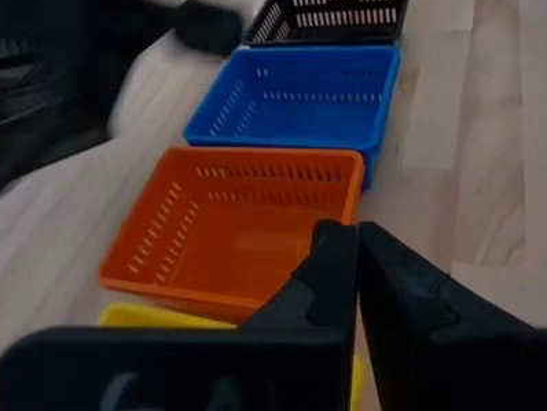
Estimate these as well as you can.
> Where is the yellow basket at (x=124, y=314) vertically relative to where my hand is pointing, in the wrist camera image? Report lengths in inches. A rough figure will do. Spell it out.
Down by four inches.
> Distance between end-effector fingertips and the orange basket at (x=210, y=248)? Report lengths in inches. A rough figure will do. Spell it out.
Ten inches.
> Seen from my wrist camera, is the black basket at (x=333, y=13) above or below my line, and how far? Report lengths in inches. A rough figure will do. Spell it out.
Up by two inches.
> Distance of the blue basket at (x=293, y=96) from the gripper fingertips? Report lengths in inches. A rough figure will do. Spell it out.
Thirteen inches.
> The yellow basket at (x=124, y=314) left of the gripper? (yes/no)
Yes.
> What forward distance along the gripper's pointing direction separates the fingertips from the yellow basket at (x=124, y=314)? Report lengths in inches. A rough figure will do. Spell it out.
Five inches.
